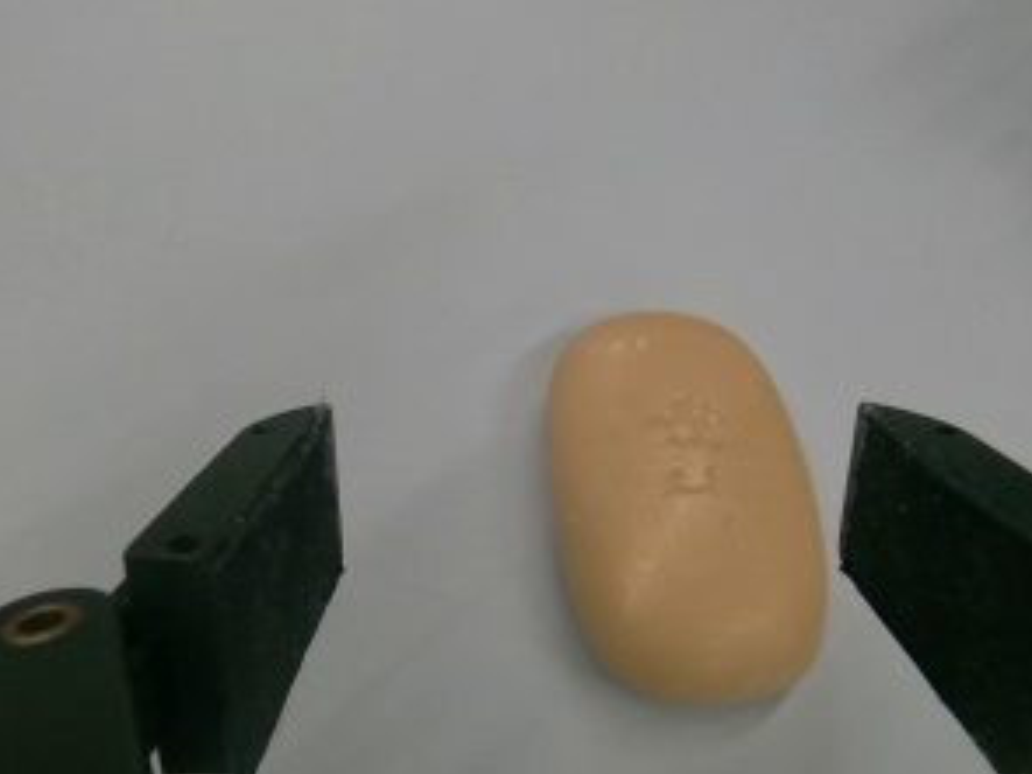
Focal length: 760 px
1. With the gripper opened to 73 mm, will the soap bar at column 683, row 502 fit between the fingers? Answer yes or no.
Yes.
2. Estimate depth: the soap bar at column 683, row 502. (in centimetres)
About 15 cm.
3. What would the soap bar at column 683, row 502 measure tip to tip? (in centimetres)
About 9 cm.
